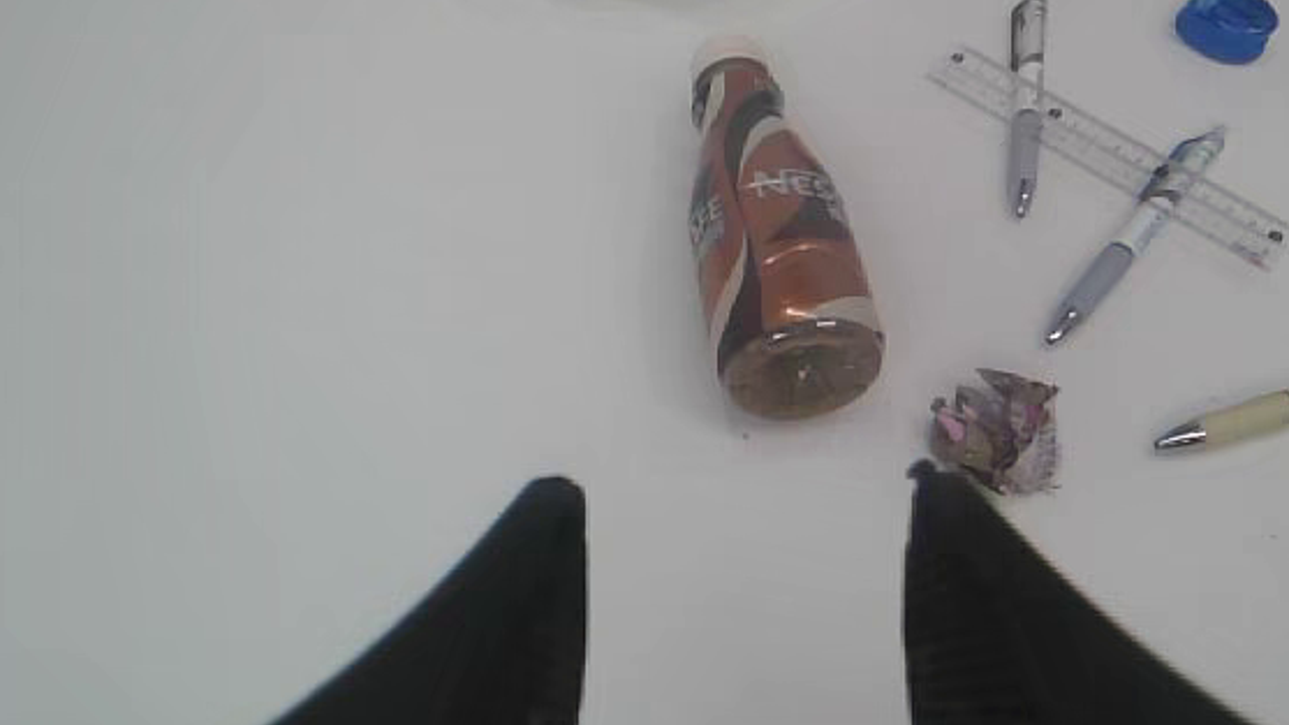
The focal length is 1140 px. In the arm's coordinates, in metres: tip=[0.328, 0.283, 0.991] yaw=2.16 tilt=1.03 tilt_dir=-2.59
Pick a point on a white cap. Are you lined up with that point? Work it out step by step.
White cap: at (716, 49)
Where the gripper would land if lowered vertically: below the picture
Gap right in the picture ≈ 0.006 m
Gap up in the picture ≈ 0.302 m
Picture right, in the arm's axes = (cos(yaw), sin(yaw)) = (cos(2.16), sin(2.16)) = (-0.556, 0.831)
Picture up, in the arm's axes = (-sin(yaw), cos(yaw)) = (-0.831, -0.556)
Move = gap right × picture right + gap up × picture up = 0.006 × (-0.556, 0.831) + 0.302 × (-0.831, -0.556) = (-0.254, -0.163) m
Target = tip + move = (0.328, 0.283) + (-0.254, -0.163) = (0.074, 0.120) m
Distance to move = √((-0.254)² + (-0.163)²) = 0.302 m
Lined up (within 0.02 m)? 0.302 ≥ 0.02, so no
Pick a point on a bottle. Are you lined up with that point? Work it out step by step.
Bottle: at (783, 283)
Where the gripper would land if lowered vertically: below the picture
Gap right in the picture ≈ 0.028 m
Gap up in the picture ≈ 0.169 m
Picture right, in the arm's axes = (cos(yaw), sin(yaw)) = (cos(2.16), sin(2.16)) = (-0.556, 0.831)
Picture up, in the arm's axes = (-sin(yaw), cos(yaw)) = (-0.831, -0.556)
Move = gap right × picture right + gap up × picture up = 0.028 × (-0.556, 0.831) + 0.169 × (-0.831, -0.556) = (-0.156, -0.071) m
Target = tip + move = (0.328, 0.283) + (-0.156, -0.071) = (0.172, 0.212) m
Distance to move = √((-0.156)² + (-0.071)²) = 0.171 m
Lined up (within 0.02 m)? 0.171 ≥ 0.02, so no
